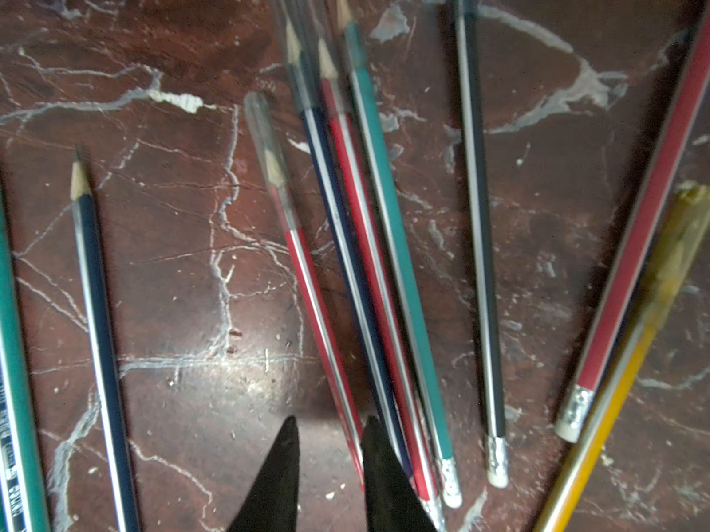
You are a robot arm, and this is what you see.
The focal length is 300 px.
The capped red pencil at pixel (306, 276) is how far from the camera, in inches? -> 4.3 inches
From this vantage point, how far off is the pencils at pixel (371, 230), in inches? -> 4.2 inches
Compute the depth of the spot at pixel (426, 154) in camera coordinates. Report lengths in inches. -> 4.4 inches
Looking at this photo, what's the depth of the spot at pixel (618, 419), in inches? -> 4.9 inches
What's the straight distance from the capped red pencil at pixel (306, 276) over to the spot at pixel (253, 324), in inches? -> 1.2 inches
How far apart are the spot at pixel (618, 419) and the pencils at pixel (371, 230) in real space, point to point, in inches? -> 4.6 inches
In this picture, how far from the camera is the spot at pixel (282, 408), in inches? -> 4.8 inches
